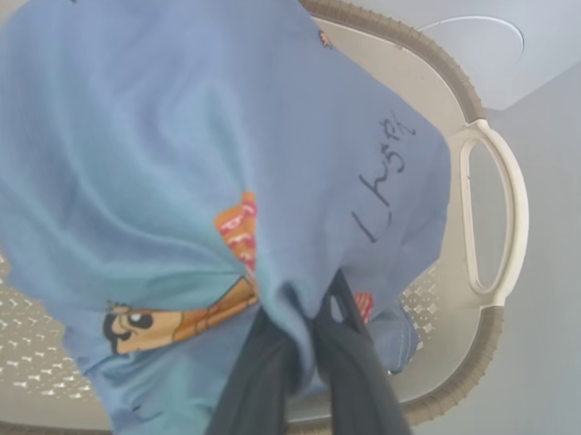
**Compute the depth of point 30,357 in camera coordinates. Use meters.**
Looks like 0.201 m.

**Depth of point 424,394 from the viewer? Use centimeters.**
The camera is 18.1 cm from point 424,394.

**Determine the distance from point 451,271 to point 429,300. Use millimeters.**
Around 24 mm, point to point.

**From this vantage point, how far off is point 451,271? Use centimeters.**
Looks like 22.5 cm.

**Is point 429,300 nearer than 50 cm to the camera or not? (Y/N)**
Y

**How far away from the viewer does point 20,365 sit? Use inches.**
Maybe 7.5 in.

